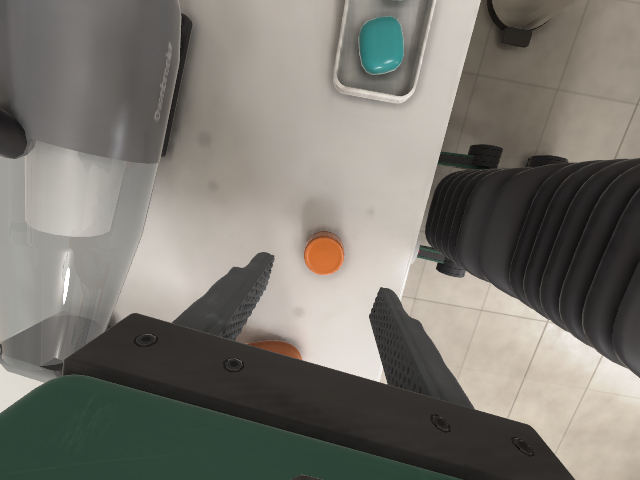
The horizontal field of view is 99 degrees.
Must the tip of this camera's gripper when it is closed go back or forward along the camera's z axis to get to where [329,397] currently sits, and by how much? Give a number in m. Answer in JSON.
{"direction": "back", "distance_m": 0.121}

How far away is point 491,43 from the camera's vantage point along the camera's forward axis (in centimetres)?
96.5

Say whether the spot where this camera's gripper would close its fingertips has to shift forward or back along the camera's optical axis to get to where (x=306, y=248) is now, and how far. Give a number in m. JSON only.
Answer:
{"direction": "forward", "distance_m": 0.071}

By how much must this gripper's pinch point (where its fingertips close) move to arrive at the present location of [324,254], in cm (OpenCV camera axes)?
(0.2, -1.8, 7.2)

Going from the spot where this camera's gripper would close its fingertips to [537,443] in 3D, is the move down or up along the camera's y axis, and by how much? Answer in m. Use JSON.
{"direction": "down", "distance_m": 0.019}

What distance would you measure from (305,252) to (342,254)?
0.035m

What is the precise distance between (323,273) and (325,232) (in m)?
0.041

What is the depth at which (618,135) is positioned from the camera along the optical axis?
3.352ft

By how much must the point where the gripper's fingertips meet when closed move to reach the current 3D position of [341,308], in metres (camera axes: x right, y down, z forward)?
(0.021, 0.042, 0.110)

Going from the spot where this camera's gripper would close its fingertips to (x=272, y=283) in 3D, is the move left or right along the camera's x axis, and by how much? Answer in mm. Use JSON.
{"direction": "left", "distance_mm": 52}

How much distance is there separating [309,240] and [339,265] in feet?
0.123

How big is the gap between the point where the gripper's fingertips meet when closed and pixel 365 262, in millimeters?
108

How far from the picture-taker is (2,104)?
0.507 feet

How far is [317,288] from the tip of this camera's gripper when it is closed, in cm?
10.8

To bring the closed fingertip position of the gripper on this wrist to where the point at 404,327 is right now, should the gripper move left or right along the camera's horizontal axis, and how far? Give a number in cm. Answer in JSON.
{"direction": "right", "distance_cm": 3.9}

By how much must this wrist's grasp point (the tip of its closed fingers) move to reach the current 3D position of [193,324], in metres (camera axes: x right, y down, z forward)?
(-0.043, -0.004, -0.095)

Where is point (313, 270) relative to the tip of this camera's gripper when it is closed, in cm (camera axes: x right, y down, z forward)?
(-0.8, -0.3, 7.6)

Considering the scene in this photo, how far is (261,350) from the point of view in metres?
0.070

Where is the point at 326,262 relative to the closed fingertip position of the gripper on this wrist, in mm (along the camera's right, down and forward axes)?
(4, -10, 74)

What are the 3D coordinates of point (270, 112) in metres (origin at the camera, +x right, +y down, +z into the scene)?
(-0.046, -0.117, 0.250)
